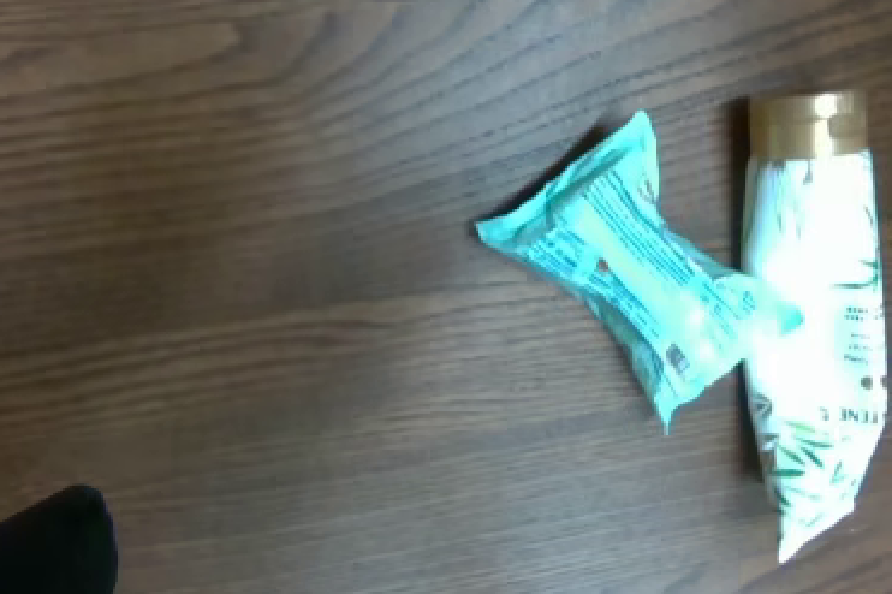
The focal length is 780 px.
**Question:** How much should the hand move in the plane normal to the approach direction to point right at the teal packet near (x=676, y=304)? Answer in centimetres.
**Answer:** right by 7.0, down by 9.1

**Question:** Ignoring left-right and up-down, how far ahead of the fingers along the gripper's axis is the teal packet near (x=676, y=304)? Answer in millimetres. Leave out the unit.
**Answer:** 215

